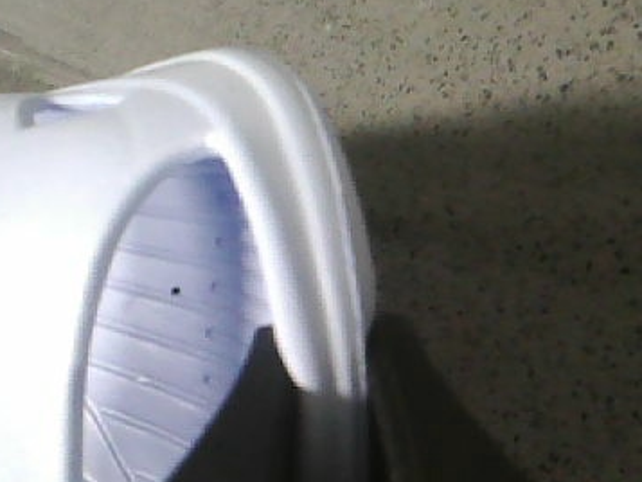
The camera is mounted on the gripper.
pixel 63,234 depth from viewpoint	4.8 inches
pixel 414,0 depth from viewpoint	12.5 inches
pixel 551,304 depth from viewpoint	9.1 inches
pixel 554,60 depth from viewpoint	10.0 inches
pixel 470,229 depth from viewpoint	10.3 inches
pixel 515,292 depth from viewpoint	9.5 inches
